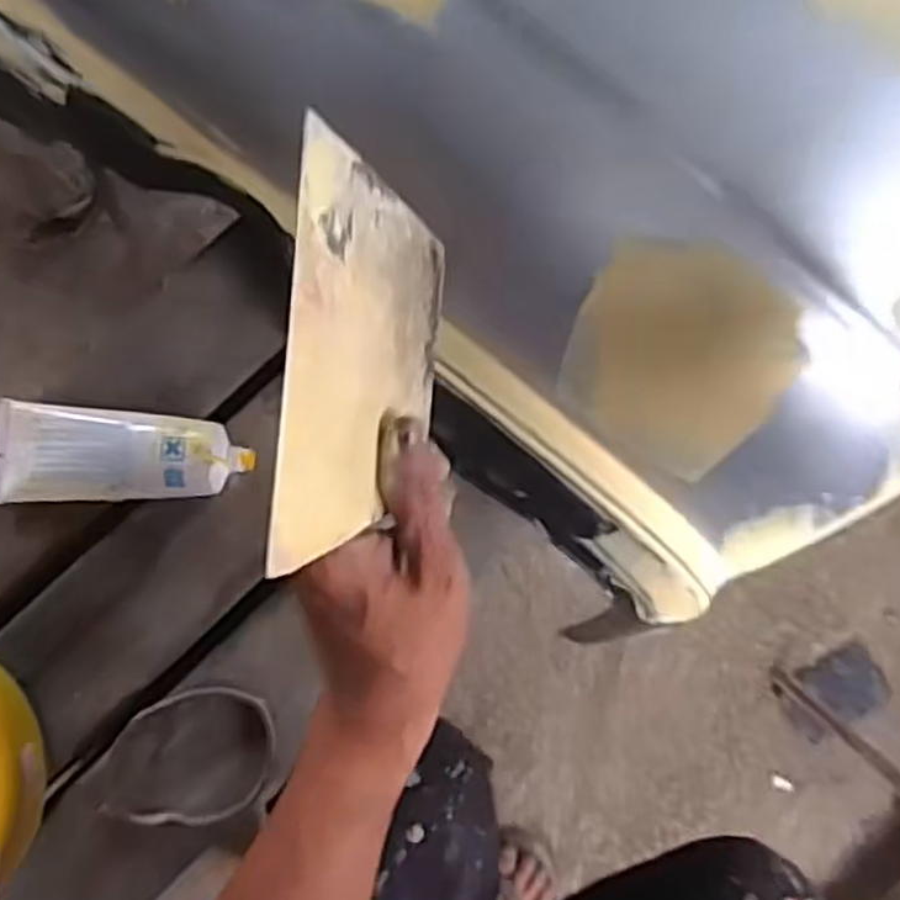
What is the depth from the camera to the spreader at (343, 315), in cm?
31.6
